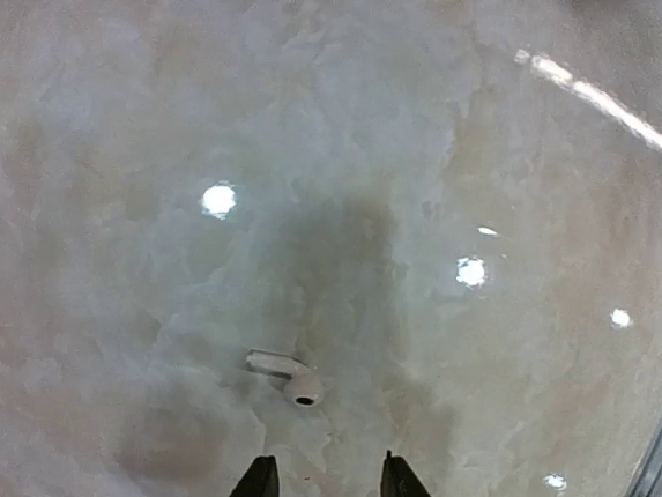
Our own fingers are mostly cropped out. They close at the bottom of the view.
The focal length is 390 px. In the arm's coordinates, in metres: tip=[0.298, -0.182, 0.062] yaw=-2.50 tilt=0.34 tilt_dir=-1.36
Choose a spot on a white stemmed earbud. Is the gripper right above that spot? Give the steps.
White stemmed earbud: pixel (304, 390)
Where the gripper would land: (307, 382)
Gap right in the image ≈ -0.001 m
Gap up in the image ≈ -0.003 m
Image right, in the arm's axes = (cos(yaw), sin(yaw)) = (cos(-2.50), sin(-2.50)) = (-0.801, -0.598)
Image up, in the arm's axes = (-sin(yaw), cos(yaw)) = (0.598, -0.801)
Move = gap right × image right + gap up × image up = -0.001 × (-0.801, -0.598) + (-0.003) × (0.598, -0.801) = (-0.001, 0.003) m
New position = tip + move = (0.298, -0.182) + (-0.001, 0.003) = (0.297, -0.179) m
Length of the move = √((-0.001)² + 0.003²) = 0.003 m
Lined up (within 0.02 m)? 0.003 < 0.02, so yes
